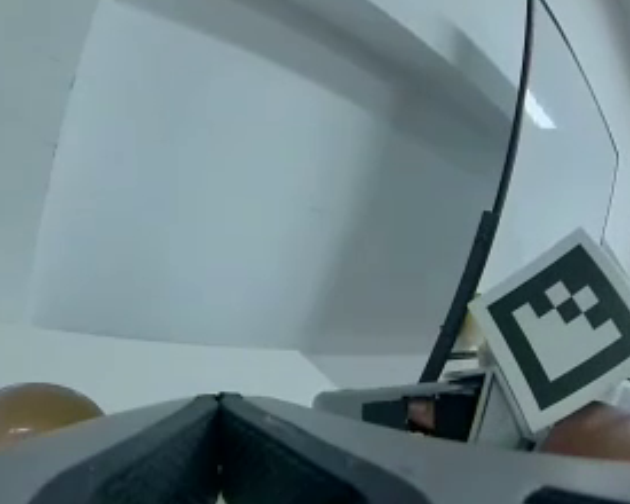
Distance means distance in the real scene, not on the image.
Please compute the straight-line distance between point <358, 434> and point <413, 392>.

around 111 mm

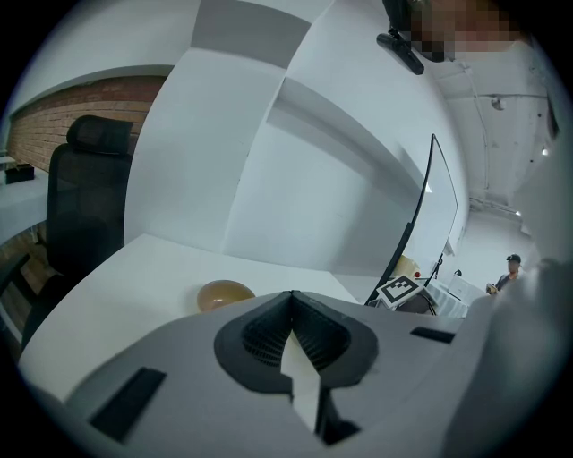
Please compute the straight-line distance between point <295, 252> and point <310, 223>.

around 188 mm

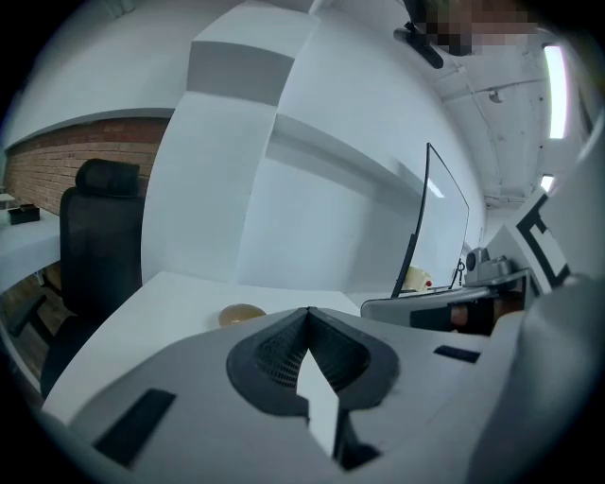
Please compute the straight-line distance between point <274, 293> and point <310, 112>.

around 789 mm

